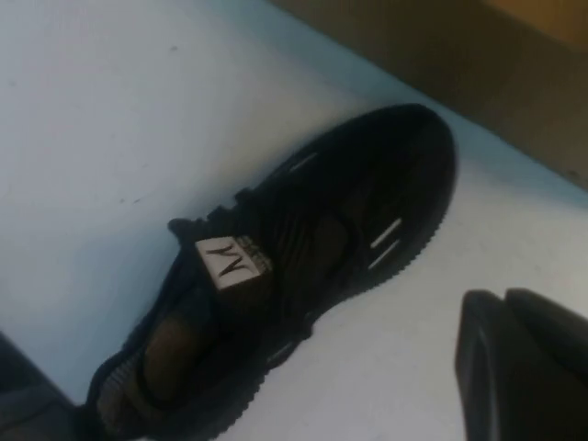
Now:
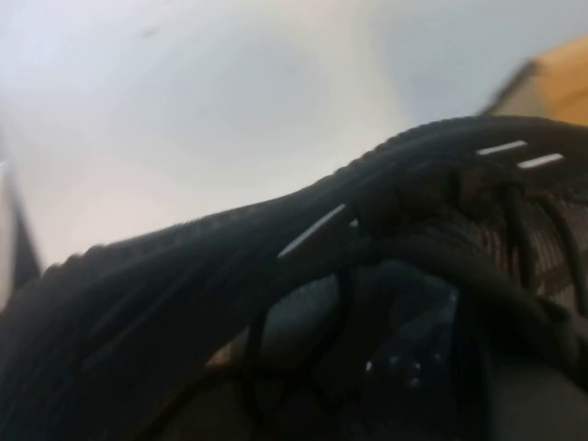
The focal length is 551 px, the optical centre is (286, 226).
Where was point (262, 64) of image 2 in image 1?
out of view
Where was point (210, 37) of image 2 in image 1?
out of view
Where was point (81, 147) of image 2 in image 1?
out of view
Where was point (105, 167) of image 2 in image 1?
out of view
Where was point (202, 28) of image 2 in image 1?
out of view
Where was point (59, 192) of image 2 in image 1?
out of view
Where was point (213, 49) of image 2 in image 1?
out of view
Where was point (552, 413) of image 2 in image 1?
on the gripper
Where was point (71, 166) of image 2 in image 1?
out of view
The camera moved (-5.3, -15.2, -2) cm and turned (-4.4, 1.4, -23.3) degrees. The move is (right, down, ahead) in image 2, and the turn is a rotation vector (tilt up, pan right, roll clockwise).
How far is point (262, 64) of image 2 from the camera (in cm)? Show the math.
Match in image 1: out of view, so can't triangulate
Depth by eye ≈ 43.2 cm
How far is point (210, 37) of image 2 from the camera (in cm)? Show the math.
Match in image 1: out of view, so can't triangulate
Depth by eye ≈ 43.7 cm
